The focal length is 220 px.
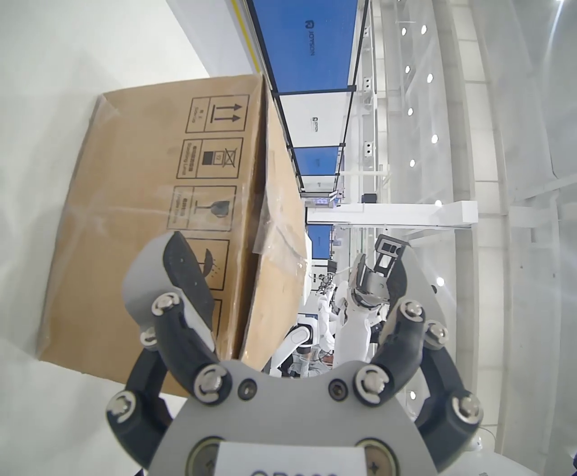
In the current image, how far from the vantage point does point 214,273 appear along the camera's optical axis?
0.489 feet

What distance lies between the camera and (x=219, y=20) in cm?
148.3

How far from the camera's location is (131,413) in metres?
0.06

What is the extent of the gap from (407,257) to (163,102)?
22.5 centimetres

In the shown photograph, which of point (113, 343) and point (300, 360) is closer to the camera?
point (113, 343)

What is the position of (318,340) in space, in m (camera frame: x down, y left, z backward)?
(0.969, -0.240, -2.013)

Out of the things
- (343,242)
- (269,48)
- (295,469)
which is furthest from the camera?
(343,242)

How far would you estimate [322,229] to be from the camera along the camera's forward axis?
22.182 ft

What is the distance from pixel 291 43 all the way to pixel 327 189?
3783mm

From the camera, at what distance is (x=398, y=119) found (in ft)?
20.97

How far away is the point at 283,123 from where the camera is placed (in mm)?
3413

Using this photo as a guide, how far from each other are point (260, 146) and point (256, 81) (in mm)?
55

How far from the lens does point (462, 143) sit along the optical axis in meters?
4.97

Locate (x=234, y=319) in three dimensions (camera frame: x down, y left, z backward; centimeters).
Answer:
(5.5, 4.0, -14.4)

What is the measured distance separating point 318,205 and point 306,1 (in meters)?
4.93

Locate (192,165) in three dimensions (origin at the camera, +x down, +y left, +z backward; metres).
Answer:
(-0.057, 0.079, -0.165)

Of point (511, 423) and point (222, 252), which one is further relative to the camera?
point (511, 423)

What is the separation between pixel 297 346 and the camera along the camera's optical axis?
2163 mm

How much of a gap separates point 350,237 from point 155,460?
764.6cm

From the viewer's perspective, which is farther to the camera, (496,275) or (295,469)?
(496,275)

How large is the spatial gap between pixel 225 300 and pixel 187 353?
7.8 centimetres

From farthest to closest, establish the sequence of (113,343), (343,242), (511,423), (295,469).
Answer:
1. (343,242)
2. (511,423)
3. (113,343)
4. (295,469)

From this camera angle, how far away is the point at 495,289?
14.405 feet
